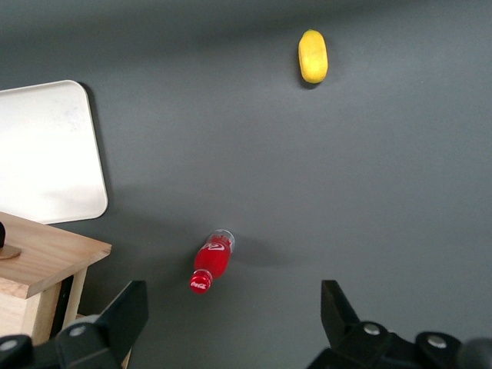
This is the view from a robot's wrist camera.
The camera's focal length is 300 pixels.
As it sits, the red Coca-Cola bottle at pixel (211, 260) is 179 millimetres tall.
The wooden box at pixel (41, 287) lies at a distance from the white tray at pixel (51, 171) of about 379 millimetres.
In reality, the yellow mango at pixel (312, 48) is 47 millimetres wide.
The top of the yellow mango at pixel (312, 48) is 41 millimetres above the table.
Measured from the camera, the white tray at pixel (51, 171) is 590 millimetres away.
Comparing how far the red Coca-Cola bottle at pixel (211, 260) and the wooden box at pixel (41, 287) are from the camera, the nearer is the wooden box.
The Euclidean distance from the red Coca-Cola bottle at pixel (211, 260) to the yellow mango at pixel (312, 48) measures 396 millimetres.
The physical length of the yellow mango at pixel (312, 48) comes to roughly 92 millimetres.
